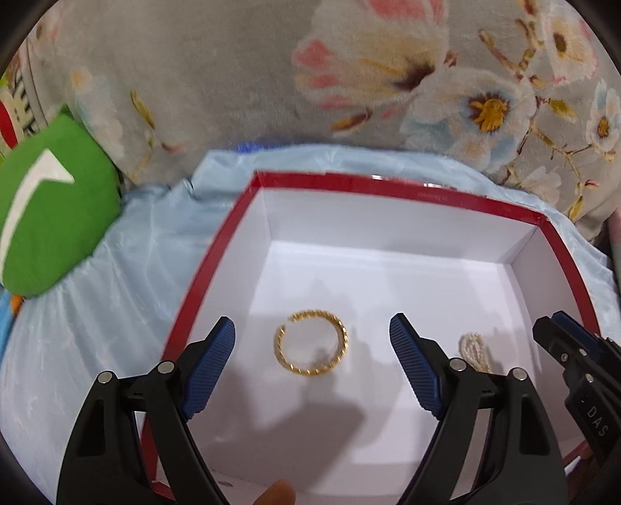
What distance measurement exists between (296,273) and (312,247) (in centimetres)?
3.5

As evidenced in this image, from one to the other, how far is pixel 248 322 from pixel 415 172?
0.26m

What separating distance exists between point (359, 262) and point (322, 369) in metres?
0.12

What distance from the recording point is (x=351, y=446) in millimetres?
131

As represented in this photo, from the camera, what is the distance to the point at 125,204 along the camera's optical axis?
0.33 meters

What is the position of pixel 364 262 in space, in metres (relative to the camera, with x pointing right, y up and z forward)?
(0.056, -0.010, 0.245)

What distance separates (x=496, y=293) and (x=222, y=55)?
419mm

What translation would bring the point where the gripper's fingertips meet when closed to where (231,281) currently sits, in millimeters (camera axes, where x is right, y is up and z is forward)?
(-58, 14, 38)

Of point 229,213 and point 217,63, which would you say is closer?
point 229,213

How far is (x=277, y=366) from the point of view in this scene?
0.18 m

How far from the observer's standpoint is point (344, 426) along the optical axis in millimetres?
143

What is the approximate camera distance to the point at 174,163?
0.31 metres

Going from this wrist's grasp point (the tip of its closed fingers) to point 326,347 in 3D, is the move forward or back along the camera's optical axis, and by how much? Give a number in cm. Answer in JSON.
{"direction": "forward", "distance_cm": 5.6}

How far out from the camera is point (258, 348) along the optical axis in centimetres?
18.8

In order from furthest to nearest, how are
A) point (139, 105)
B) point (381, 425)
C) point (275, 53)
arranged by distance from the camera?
point (139, 105)
point (275, 53)
point (381, 425)

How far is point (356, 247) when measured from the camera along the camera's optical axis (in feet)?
0.81

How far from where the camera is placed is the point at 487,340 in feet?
0.58

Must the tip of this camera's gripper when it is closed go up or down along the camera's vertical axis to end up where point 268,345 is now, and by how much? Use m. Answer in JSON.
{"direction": "down", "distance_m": 0.044}

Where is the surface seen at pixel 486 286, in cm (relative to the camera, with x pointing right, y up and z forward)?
(20.4, -4.0, 22.1)

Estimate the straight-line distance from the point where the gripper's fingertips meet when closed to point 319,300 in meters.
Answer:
0.09

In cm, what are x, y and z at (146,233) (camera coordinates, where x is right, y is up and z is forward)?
(-21.8, 2.5, 26.3)

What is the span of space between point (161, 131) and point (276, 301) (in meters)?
0.29

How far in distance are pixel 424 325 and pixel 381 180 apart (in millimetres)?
138

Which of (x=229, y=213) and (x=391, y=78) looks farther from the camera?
(x=391, y=78)

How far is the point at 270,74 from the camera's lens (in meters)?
0.22

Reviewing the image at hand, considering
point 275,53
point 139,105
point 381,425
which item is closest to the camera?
point 381,425

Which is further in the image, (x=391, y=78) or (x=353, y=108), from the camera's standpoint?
(x=353, y=108)
